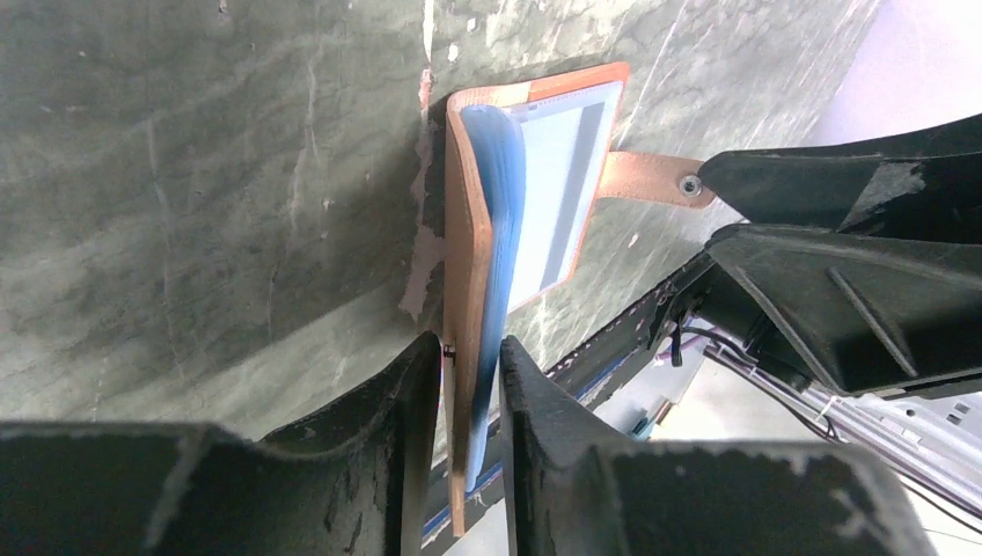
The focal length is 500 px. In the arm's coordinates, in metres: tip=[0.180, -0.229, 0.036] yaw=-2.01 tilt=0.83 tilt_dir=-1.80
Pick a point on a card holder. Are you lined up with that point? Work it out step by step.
Card holder: at (639, 176)
Where the gripper would land if lowered straight down: (397, 286)
Error right in the picture ≈ 0.108 m
Error up in the picture ≈ 0.007 m
Picture right, in the arm's axes = (cos(yaw), sin(yaw)) = (cos(-2.01), sin(-2.01)) = (-0.425, -0.905)
Picture up, in the arm's axes = (-sin(yaw), cos(yaw)) = (0.905, -0.425)
Move = error right × picture right + error up × picture up = 0.108 × (-0.425, -0.905) + 0.007 × (0.905, -0.425) = (-0.040, -0.101) m
New position = tip + move = (0.180, -0.229) + (-0.040, -0.101) = (0.140, -0.330) m
Distance to move = √((-0.040)² + (-0.101)²) = 0.109 m
Lined up (within 0.02 m)? 0.109 ≥ 0.02, so no
